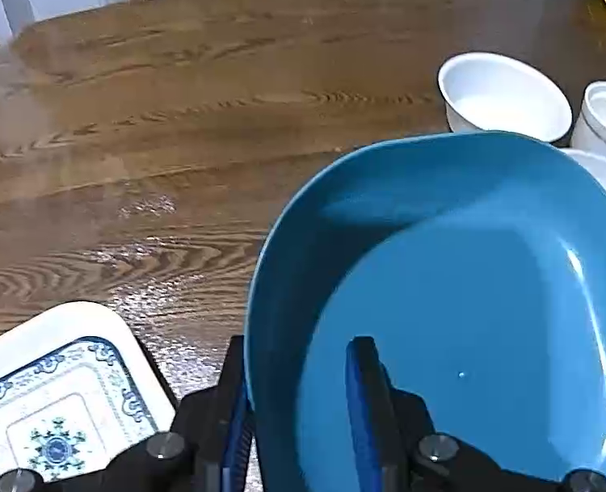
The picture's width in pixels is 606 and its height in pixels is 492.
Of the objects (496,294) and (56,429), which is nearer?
(496,294)

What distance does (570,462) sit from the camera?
124mm

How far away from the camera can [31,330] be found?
265mm

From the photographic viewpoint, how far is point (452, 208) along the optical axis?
151mm

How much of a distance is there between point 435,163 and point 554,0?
66.0 centimetres

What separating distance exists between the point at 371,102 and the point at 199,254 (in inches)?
8.40

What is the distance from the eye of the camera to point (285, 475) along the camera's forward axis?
11.2 cm

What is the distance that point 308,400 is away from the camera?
122 millimetres

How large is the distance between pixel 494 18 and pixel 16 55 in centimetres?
59.2

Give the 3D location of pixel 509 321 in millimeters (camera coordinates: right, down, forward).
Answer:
(63, 24, 142)

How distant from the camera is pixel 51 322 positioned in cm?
27.0

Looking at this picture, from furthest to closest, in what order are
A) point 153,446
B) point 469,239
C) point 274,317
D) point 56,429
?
point 56,429 → point 469,239 → point 274,317 → point 153,446

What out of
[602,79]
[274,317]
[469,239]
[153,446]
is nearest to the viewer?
[153,446]

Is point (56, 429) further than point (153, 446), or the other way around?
point (56, 429)

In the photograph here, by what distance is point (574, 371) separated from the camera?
0.449 ft

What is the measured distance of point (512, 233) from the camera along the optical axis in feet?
0.498

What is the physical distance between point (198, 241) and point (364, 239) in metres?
0.214

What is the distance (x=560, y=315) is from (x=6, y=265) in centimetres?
35.1

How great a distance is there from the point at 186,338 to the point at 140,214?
10.9cm

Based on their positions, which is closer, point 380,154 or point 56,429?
point 380,154

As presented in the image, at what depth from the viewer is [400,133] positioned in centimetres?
40.7

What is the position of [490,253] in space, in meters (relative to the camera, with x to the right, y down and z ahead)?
(0.059, 0.003, 0.149)

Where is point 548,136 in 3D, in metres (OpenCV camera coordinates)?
(0.197, -0.086, 0.357)
